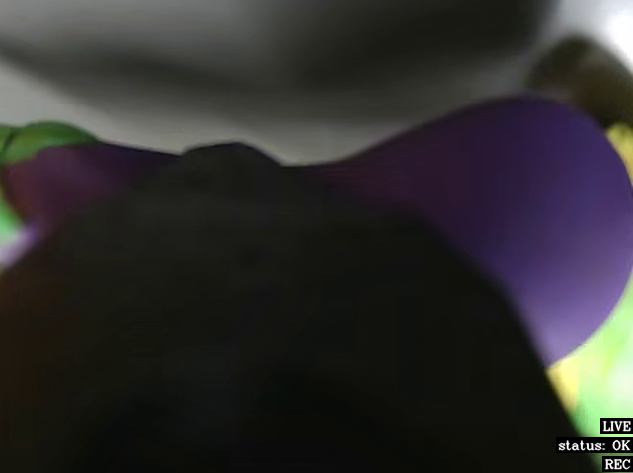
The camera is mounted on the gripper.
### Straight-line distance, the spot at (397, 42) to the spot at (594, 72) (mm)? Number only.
39

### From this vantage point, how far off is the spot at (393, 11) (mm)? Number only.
112

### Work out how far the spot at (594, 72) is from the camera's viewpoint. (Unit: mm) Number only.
112

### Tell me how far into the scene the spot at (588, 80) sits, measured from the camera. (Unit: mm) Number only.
114

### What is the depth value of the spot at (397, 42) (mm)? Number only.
118

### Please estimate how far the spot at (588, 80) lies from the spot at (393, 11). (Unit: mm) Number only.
40

